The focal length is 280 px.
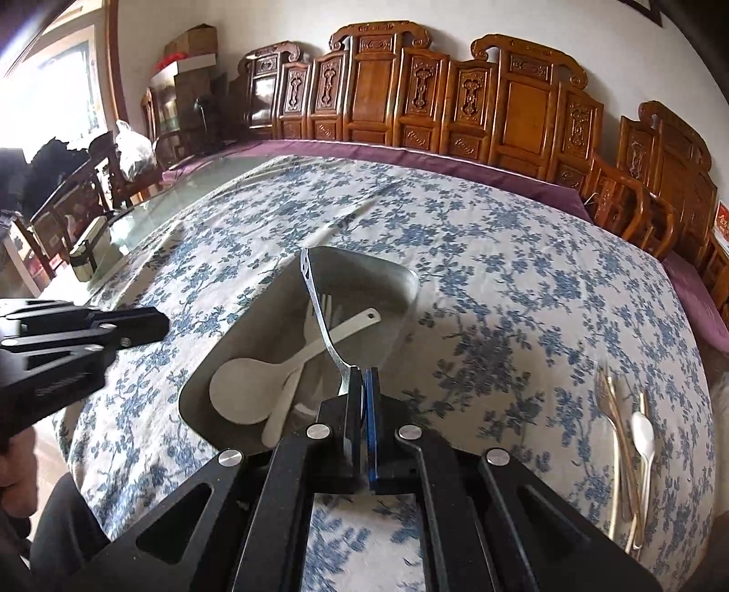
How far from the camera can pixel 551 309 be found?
0.286m

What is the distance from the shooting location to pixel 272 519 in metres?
0.046

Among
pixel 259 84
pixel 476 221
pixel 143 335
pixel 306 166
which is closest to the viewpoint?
pixel 143 335

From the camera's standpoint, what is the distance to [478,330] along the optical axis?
0.268 meters

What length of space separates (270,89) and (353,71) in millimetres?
554

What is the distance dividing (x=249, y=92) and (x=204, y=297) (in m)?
1.716

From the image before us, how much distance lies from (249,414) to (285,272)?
0.133m

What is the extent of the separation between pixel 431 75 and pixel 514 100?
14.74 inches

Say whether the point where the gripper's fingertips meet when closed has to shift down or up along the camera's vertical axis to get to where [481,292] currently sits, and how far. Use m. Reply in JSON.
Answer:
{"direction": "up", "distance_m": 0.054}

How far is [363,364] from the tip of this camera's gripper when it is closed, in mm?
118

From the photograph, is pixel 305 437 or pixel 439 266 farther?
pixel 439 266

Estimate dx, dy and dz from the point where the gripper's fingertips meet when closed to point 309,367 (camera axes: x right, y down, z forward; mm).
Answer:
(-48, 16, 111)

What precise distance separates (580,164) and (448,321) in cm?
113.6

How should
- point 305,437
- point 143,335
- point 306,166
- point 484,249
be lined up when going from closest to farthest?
point 305,437 < point 143,335 < point 484,249 < point 306,166

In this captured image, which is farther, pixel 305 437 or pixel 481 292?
pixel 481 292

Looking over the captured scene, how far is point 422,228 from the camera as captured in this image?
1.308ft

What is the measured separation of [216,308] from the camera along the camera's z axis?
29.6 cm

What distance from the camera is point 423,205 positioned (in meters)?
0.456

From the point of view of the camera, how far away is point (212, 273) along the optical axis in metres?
0.342

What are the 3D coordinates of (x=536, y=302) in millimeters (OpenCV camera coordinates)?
(210, -6, 294)

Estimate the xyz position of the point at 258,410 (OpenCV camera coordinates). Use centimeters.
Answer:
(-8.3, 8.1, 20.2)

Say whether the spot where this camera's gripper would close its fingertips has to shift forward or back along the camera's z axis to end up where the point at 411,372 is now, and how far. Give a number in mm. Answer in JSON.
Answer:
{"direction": "forward", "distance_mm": 109}

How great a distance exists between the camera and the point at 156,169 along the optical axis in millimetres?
1221

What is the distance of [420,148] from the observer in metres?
1.099

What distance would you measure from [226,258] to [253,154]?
3.584 feet

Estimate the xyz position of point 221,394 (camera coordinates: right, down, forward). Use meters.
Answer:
(-0.110, 0.068, 0.192)

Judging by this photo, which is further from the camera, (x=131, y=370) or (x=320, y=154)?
(x=320, y=154)
